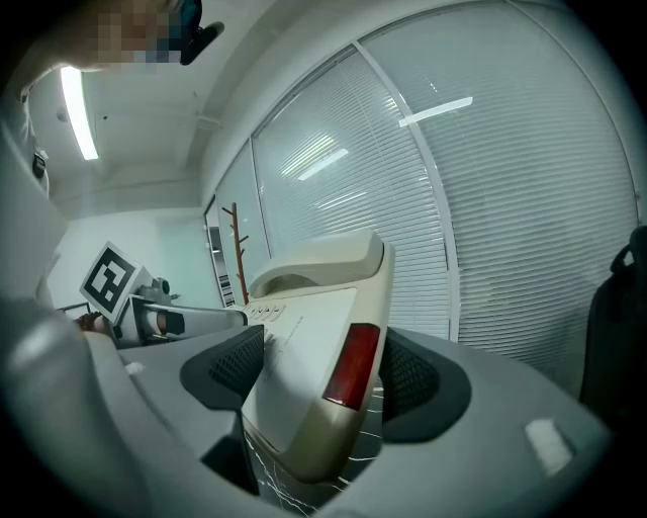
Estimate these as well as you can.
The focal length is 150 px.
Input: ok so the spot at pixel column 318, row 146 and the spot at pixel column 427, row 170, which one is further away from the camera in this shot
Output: spot at pixel column 318, row 146
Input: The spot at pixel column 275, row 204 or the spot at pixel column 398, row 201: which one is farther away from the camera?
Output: spot at pixel column 275, row 204
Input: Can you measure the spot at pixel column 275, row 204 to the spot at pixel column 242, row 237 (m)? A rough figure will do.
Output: 0.63
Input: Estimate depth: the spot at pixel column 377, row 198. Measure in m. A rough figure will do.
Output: 0.64
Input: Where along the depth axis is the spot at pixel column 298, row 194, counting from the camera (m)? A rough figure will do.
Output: 0.90
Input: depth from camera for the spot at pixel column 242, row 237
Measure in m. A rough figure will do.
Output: 1.43
